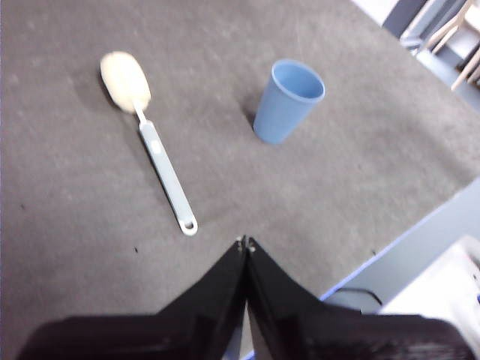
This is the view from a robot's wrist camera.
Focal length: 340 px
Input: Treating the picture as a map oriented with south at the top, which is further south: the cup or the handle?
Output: the cup
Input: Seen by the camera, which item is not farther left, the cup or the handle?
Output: the cup
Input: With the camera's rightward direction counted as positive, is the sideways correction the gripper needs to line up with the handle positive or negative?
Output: negative
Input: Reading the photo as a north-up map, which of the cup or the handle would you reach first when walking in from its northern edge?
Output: the cup
